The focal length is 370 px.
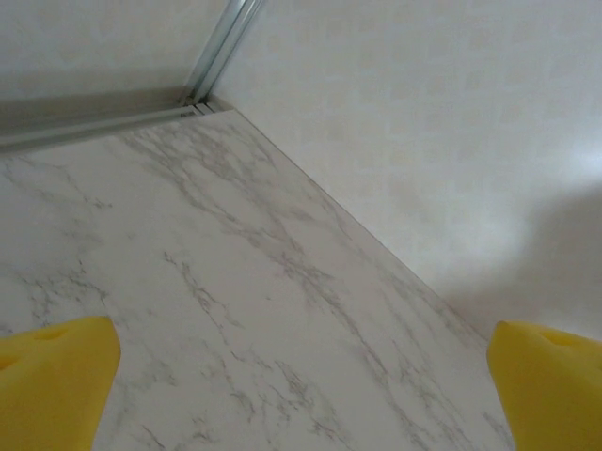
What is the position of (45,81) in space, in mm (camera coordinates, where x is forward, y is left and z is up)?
(377, 263, 148)

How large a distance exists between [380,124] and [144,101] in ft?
1.153

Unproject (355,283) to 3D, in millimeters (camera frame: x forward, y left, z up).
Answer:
(488, -73, -78)

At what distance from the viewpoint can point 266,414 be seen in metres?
0.289

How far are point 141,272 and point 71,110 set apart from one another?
9.93 inches

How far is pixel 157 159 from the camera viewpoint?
16.31 inches

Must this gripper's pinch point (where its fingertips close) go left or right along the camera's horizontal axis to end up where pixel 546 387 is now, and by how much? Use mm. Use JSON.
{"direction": "right", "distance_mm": 49}

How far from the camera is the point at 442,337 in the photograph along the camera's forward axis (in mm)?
529

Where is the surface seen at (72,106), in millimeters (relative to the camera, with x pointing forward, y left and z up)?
(433, 270, 140)

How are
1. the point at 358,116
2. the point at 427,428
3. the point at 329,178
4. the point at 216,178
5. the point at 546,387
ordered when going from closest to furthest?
the point at 546,387 → the point at 427,428 → the point at 216,178 → the point at 358,116 → the point at 329,178

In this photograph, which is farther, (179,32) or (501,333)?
(179,32)

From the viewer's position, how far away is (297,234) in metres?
0.484

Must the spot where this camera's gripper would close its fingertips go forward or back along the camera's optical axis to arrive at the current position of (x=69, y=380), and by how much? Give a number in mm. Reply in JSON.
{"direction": "back", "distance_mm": 18}

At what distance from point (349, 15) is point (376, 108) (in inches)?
5.12

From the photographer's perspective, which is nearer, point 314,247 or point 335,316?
point 335,316

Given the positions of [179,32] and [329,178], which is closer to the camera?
[179,32]

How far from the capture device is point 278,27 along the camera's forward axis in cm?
54.2

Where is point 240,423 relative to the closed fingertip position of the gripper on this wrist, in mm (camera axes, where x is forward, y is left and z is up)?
(177, 45, -119)

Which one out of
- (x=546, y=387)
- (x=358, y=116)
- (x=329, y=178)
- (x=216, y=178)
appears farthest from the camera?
(x=329, y=178)

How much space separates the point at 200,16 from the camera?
0.492 meters

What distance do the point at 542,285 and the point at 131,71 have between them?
65.0 centimetres

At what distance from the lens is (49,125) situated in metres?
0.369

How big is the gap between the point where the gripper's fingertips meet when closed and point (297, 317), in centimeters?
29.5

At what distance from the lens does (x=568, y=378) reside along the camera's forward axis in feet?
0.224

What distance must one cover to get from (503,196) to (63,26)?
0.558m

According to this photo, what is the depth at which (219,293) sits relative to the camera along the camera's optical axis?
342 millimetres
